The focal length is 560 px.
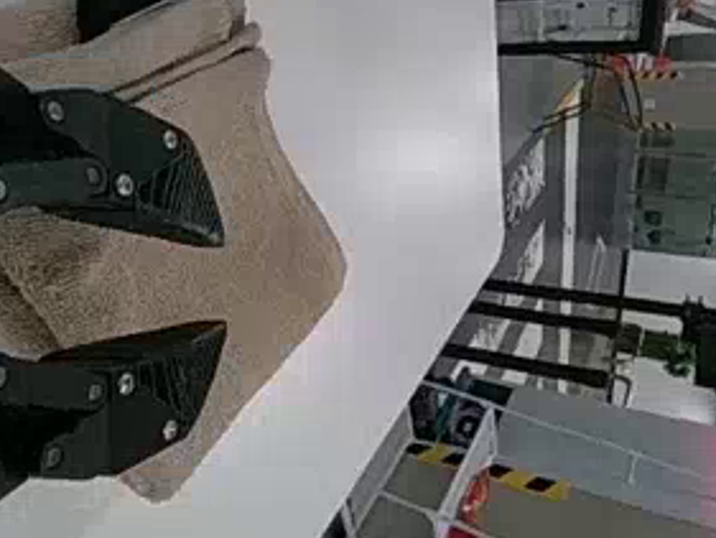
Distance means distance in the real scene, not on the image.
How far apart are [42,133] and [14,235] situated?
0.092m

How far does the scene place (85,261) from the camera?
0.757 feet

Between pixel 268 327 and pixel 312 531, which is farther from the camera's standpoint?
pixel 312 531

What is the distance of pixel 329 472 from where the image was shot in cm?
48.1

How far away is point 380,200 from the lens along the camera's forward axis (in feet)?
1.658

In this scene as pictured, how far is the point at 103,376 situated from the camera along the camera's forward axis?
14.6 cm

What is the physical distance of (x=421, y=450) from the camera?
2454 mm

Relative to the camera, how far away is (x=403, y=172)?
0.537m

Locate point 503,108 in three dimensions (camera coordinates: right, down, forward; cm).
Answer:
(89.1, -98.2, 332.4)

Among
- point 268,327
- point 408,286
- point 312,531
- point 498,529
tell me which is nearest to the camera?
point 268,327

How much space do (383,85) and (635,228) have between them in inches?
415.99

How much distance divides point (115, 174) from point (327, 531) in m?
2.217

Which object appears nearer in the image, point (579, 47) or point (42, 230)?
point (42, 230)

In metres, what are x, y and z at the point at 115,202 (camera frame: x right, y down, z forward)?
(-0.064, -0.018, 0.156)

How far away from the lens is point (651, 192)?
9251 mm

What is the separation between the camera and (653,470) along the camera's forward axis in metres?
2.116

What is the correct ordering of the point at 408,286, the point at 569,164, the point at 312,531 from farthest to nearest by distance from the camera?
1. the point at 569,164
2. the point at 408,286
3. the point at 312,531

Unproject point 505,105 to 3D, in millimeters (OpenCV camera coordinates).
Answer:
(913, -1004, 3345)

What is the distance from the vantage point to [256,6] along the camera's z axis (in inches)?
13.73

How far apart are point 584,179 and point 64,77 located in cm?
649.5

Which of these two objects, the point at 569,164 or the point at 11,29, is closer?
the point at 11,29

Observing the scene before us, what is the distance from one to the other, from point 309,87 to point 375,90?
0.092 metres

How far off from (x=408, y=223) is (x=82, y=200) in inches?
16.94
